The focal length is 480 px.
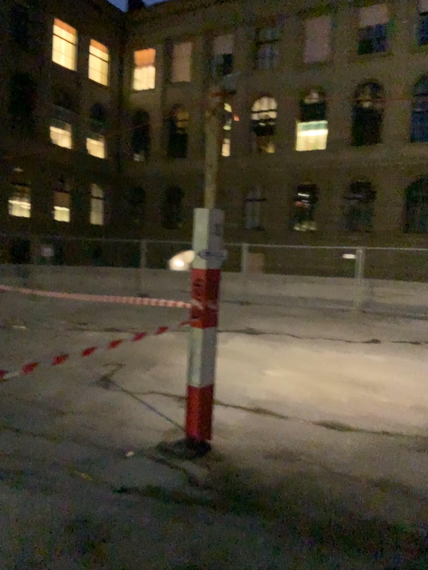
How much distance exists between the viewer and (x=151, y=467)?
3.55 meters

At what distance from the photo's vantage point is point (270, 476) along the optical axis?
360 cm

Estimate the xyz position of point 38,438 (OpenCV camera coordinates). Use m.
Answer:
(-1.50, 1.37, 4.08)

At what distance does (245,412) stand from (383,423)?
4.36ft

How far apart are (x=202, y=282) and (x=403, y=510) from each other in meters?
2.18

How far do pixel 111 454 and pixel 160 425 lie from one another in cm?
80

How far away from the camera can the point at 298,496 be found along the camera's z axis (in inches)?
127

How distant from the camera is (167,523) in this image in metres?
2.86

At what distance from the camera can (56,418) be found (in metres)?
4.56

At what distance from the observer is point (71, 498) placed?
10.1ft

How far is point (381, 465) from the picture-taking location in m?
3.82

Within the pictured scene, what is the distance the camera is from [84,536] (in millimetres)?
2688

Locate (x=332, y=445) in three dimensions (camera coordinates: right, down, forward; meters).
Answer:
(1.04, 1.46, 4.17)

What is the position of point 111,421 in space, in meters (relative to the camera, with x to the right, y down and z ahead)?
(-0.97, 1.35, 4.54)

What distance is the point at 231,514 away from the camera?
2.99 m
